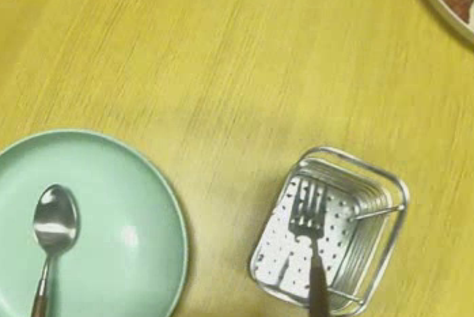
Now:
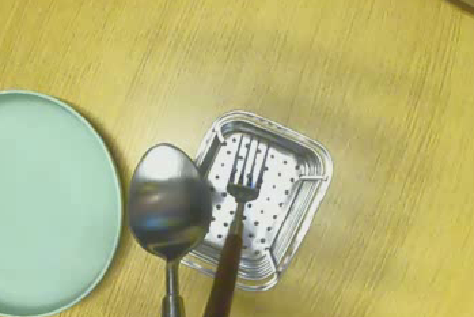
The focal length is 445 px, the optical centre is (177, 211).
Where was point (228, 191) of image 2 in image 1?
[294, 232]
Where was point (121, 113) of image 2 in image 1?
[177, 158]
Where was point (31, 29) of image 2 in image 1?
[80, 69]
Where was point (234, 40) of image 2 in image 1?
[285, 87]
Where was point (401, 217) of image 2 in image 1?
[445, 250]
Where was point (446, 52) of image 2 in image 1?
[472, 97]
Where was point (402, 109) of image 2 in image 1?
[440, 151]
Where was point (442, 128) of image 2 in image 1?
out of view
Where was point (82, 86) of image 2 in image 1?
[136, 128]
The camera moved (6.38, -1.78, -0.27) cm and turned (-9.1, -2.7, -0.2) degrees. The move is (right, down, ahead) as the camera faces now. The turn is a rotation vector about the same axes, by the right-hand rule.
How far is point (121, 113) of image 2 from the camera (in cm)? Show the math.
Same point in image 1: (177, 158)
Lens distortion: too large to triangulate
Estimated depth ≈ 35.8 cm
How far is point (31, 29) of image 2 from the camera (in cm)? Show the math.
Same point in image 1: (80, 69)
Lens distortion: too large to triangulate
Estimated depth ≈ 37.0 cm
